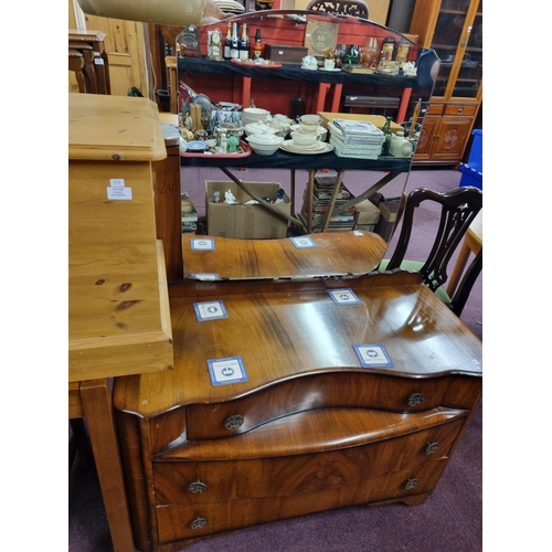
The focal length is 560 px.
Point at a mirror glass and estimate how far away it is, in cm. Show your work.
Pixel: (295, 142)
Edge pixels: (240, 277), (346, 17)
Size in pixels = sqrt((346 - 240)**2 + (277 - 17)**2) = 281 px
Real size ~ 83.2 cm
Depth = focal length * real size / size in pixels = 560 * 83.2 / 281 = 165.8 cm
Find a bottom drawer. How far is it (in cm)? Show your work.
Pixel: (299, 470)
Edge pixels: (156, 490), (454, 442)
Size in pixels = sqrt((454 - 156)**2 + (490 - 442)**2) = 302 px
Real size ~ 84.1 cm
Depth = focal length * real size / size in pixels = 560 * 84.1 / 302 = 155.9 cm
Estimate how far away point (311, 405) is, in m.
1.582
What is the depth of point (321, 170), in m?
1.737
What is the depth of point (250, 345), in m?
1.545
